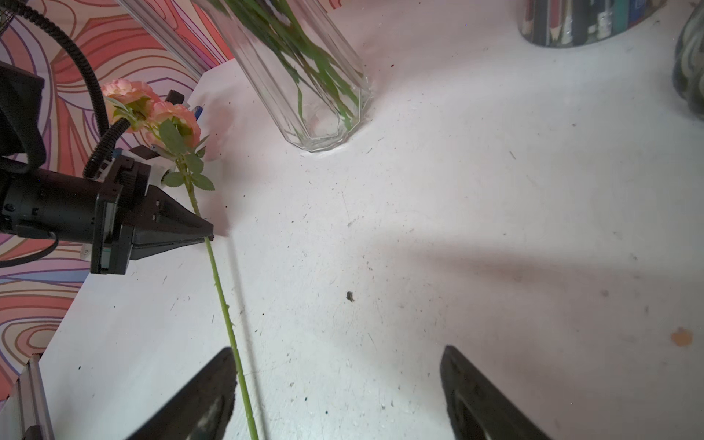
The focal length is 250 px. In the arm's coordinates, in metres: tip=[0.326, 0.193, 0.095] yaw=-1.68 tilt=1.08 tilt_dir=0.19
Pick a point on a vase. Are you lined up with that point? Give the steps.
Vase: pixel (299, 61)
Going straight down, the gripper lands at: (404, 367)
Error right in the picture ≈ -0.040 m
Error up in the picture ≈ 0.217 m
Picture right, in the arm's axes = (cos(yaw), sin(yaw)) = (cos(-1.68), sin(-1.68)) = (-0.109, -0.994)
Picture up, in the arm's axes = (-sin(yaw), cos(yaw)) = (0.994, -0.109)
Move = error right × picture right + error up × picture up = -0.040 × (-0.109, -0.994) + 0.217 × (0.994, -0.109) = (0.220, 0.016) m
Goal = tip + move = (0.326, 0.193) + (0.220, 0.016) = (0.546, 0.209) m
Distance to move = √(0.220² + 0.016²) = 0.221 m
Lined up (within 0.02 m)? 0.221 ≥ 0.02, so no
